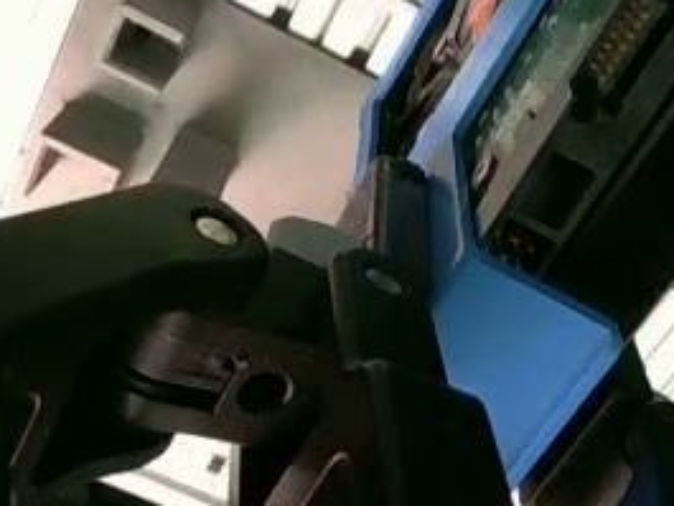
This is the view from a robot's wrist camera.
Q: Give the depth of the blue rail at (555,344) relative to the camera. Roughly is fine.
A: Approx. 13 cm.
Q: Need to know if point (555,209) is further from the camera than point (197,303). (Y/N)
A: Y.
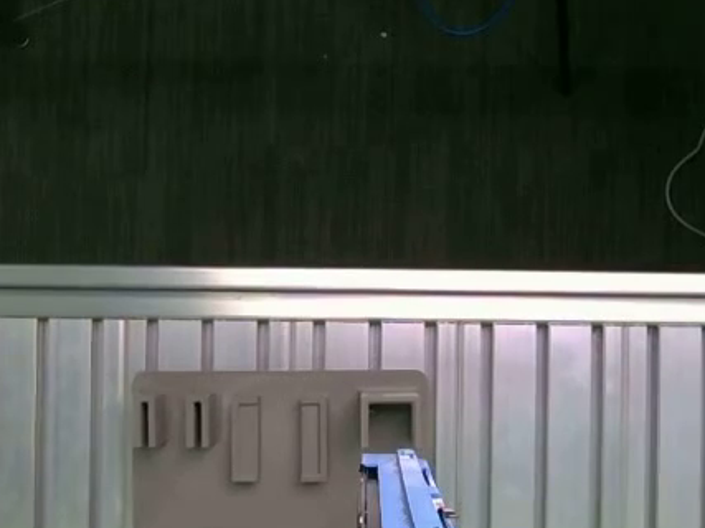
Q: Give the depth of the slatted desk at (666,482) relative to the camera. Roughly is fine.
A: Approx. 45 cm.
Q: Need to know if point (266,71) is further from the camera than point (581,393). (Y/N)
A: Y.
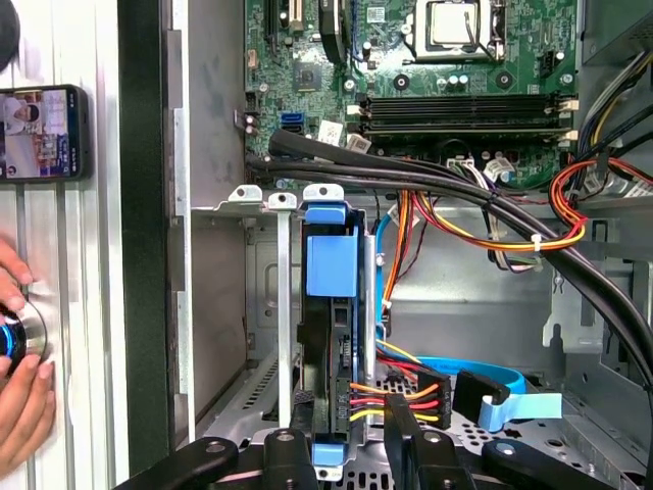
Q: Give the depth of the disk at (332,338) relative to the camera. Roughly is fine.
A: Approx. 18 cm.
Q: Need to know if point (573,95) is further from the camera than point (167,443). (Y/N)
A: Y.
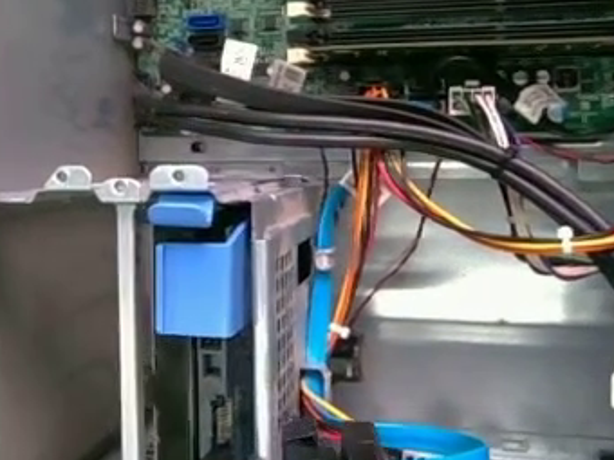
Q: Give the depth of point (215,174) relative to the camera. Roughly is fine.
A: Approx. 35 cm.
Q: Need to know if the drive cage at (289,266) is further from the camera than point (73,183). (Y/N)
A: Y.
